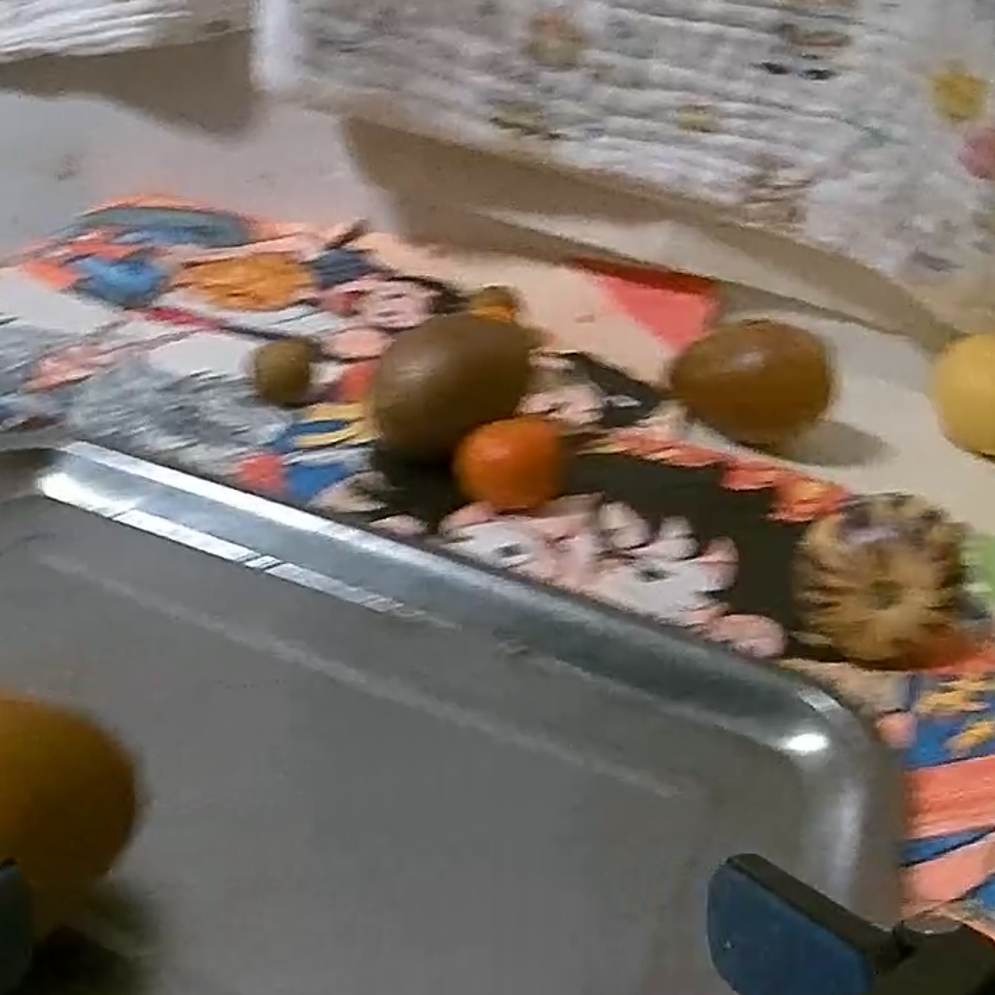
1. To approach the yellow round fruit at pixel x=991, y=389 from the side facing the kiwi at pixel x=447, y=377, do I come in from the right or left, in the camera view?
left
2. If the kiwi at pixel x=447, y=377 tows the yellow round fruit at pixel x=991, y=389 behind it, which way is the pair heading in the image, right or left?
left
